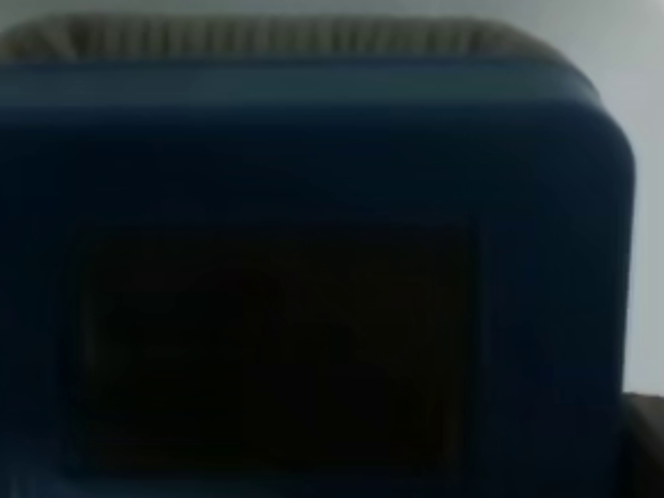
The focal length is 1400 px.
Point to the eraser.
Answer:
[266, 386]

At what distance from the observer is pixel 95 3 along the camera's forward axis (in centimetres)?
16.8

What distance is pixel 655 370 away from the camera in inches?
7.44

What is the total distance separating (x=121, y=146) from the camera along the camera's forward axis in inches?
3.79

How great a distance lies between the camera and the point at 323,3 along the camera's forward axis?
0.170 metres

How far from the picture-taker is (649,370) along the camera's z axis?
0.189 meters

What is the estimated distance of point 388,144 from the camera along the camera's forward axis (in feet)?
0.320
